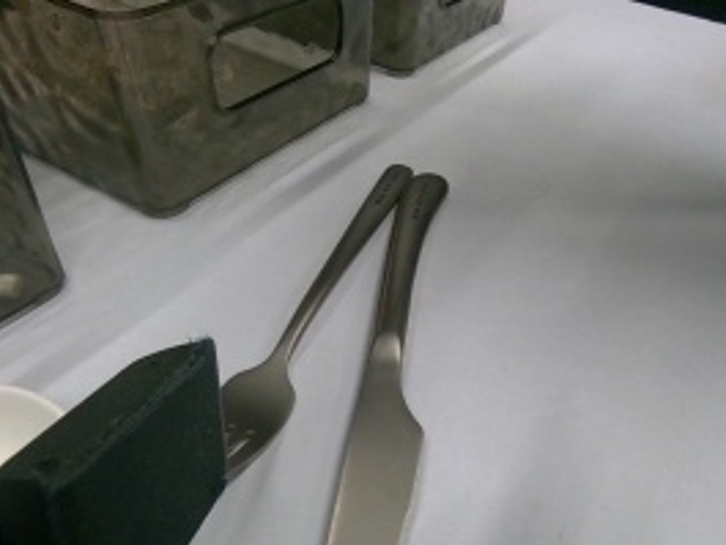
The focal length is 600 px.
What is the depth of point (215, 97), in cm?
22.7
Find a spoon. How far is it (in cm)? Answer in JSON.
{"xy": [256, 393], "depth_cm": 18.0}
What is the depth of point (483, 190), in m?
0.278
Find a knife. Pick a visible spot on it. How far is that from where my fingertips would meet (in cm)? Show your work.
Where the fingertips would meet: pixel (483, 368), depth ≈ 11.4 cm
Knife: pixel (382, 453), depth ≈ 17.1 cm
Forward = object depth − fingertip depth = 17.1 − 11.4 = 5.7 cm
Right of the fingertips ≈ -2.4 cm
Down from the fingertips ≈ 2.8 cm
Total distance = √(forward² + right² + down²) = √(5.7² + (-2.4)² + 2.8²) = 6.8 cm
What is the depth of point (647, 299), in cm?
23.6
